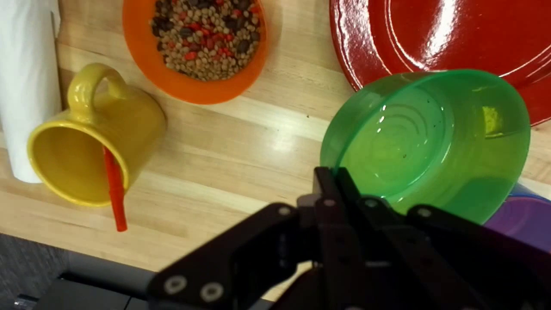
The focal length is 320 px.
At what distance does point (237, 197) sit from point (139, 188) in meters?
0.132

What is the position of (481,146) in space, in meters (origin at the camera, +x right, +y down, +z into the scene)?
(0.128, -0.006, 0.197)

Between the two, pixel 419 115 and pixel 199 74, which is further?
pixel 199 74

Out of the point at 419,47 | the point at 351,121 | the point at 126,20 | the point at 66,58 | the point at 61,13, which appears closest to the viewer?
the point at 351,121

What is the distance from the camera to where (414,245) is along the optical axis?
94 mm

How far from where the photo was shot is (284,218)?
113mm

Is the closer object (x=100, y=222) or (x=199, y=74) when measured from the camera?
(x=199, y=74)

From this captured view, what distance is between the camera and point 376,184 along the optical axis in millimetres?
221

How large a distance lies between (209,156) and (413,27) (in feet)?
0.828

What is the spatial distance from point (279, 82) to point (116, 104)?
15.7 cm

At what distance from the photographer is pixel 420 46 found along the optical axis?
28.3 cm

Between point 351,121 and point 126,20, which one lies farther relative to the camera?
point 126,20

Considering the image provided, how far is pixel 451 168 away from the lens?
21.3 centimetres

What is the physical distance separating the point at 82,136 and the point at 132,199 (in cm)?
13.4

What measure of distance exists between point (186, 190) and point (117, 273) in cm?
220.7

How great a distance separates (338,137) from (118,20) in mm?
258

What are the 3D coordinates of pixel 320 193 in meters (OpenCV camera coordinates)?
(0.020, 0.017, 0.141)

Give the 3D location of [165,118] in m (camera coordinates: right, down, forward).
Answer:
(-0.126, -0.043, 0.360)

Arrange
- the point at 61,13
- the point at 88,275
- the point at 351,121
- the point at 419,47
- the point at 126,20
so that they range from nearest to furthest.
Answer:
the point at 351,121 < the point at 126,20 < the point at 419,47 < the point at 61,13 < the point at 88,275

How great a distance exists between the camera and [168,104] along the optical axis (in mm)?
349

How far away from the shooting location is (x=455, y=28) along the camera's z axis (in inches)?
10.79

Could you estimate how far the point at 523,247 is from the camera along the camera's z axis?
0.330 feet

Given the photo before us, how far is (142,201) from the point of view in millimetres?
432
